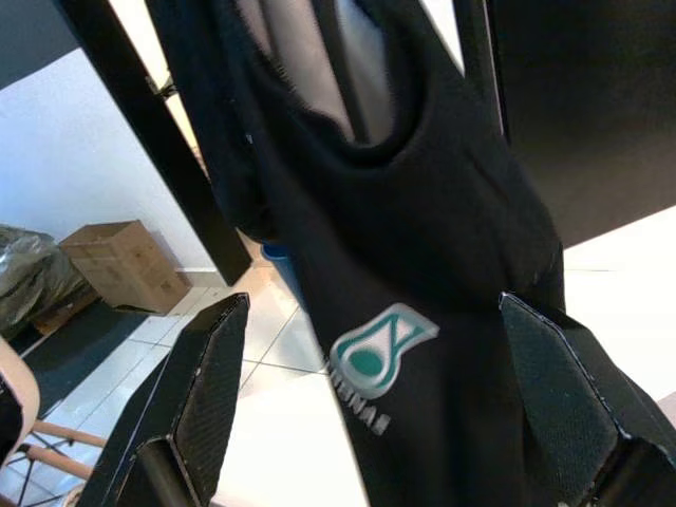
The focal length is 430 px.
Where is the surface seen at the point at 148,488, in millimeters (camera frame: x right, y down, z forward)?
(-28, 38, 65)

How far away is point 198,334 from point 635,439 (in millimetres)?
79

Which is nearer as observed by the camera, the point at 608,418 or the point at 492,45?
the point at 608,418

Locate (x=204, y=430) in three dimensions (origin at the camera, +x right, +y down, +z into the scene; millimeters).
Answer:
(-23, 34, 76)

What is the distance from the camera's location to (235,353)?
0.314 ft

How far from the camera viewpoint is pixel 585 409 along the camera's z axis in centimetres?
7.4

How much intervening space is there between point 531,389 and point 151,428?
0.077 metres

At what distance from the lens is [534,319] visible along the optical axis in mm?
94

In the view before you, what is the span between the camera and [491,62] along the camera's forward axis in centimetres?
93.7

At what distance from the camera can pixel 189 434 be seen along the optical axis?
71mm

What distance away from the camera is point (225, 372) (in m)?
0.088

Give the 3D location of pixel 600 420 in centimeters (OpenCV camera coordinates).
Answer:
(4.5, 3.0, 7.0)

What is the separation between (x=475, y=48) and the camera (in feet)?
3.026

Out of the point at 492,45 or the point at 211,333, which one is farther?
the point at 492,45

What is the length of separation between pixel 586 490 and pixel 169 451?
0.071m

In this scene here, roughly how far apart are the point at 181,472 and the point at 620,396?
7.4 cm

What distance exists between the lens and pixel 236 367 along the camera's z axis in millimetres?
94

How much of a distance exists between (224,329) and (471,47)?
0.993 metres

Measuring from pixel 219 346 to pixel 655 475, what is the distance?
0.077 m

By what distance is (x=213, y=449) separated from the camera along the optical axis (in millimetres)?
80
